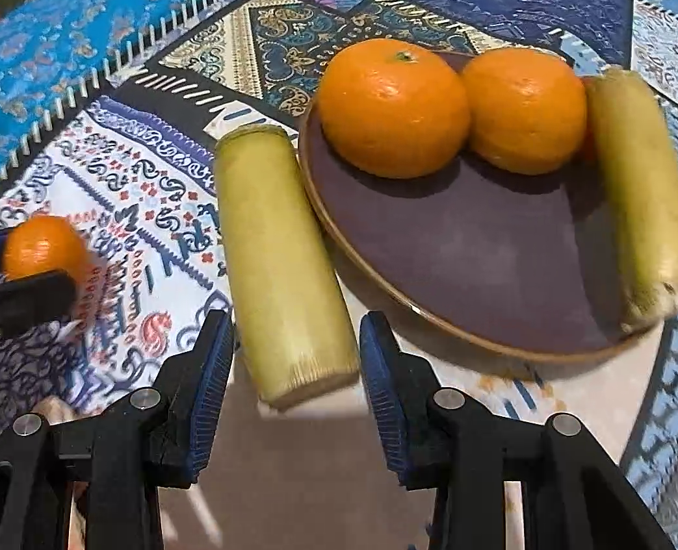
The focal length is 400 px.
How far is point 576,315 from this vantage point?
0.435ft

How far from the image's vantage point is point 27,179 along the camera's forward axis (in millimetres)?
173

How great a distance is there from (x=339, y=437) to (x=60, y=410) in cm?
9.3

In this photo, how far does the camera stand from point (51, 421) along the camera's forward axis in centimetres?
10.0

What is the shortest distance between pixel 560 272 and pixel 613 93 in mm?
79

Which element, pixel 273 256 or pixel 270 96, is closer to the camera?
pixel 273 256

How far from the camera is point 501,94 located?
14.5 centimetres

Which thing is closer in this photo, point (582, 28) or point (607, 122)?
point (607, 122)

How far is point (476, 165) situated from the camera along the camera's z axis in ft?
0.58

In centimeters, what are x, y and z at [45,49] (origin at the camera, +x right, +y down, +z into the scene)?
(-20.7, -15.7, 19.4)

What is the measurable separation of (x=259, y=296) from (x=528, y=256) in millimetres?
110

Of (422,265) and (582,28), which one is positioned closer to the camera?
(422,265)

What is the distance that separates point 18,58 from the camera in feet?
0.62

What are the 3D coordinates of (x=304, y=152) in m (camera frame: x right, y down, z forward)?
(-0.013, -0.047, 0.150)

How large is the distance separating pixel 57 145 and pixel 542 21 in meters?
0.36

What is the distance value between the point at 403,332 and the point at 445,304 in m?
0.02

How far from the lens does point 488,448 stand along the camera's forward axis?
66mm

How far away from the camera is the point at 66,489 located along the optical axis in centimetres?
5.8

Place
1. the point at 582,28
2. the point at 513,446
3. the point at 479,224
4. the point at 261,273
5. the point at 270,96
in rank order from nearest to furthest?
the point at 513,446, the point at 261,273, the point at 479,224, the point at 270,96, the point at 582,28

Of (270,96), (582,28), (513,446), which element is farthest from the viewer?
(582,28)

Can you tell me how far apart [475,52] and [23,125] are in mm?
314

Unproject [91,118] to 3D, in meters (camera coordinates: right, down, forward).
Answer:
(-0.144, -0.089, 0.189)

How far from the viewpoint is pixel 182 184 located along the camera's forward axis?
169 mm
